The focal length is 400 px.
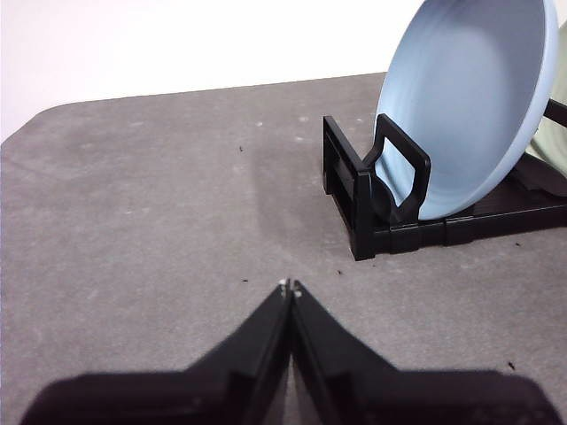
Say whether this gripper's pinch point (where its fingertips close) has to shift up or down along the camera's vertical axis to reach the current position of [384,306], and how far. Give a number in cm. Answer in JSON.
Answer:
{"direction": "down", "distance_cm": 3.7}

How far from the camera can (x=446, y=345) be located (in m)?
0.246

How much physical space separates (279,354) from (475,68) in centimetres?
30.0

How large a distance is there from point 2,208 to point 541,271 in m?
0.495

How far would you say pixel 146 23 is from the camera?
66.5 cm

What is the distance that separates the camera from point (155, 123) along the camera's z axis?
1.956 ft

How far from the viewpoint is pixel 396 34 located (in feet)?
2.382

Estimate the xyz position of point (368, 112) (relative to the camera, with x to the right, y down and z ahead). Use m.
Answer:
(0.114, -0.146, 0.586)

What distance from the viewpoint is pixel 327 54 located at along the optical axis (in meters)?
0.730

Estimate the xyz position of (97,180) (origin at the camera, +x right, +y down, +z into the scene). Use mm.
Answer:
(-216, -37, 454)

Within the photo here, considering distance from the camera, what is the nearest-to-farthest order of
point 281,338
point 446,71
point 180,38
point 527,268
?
point 281,338 < point 527,268 < point 446,71 < point 180,38

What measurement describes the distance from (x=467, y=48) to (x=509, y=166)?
0.130 metres

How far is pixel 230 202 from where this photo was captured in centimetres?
40.0

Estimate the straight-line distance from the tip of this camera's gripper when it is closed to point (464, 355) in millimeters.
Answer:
159

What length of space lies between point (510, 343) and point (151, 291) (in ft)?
0.797

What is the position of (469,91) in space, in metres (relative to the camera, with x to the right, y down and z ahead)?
(0.141, -0.096, 0.318)

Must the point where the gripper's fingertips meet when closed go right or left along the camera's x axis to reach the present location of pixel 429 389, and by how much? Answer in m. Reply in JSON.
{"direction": "right", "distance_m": 0.019}

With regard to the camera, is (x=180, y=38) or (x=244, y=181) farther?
(x=180, y=38)

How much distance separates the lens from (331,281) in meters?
0.299

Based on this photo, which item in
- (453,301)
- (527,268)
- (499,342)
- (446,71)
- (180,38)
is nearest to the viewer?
(499,342)

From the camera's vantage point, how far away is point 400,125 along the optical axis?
0.401 meters

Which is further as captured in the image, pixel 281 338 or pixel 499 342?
pixel 499 342

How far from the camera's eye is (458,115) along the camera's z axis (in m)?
0.327

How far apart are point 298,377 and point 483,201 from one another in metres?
0.315

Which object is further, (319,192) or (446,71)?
(319,192)

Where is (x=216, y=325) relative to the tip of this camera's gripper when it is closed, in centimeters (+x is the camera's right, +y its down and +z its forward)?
(-4.9, 4.8, 13.7)

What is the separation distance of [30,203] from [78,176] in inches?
2.42
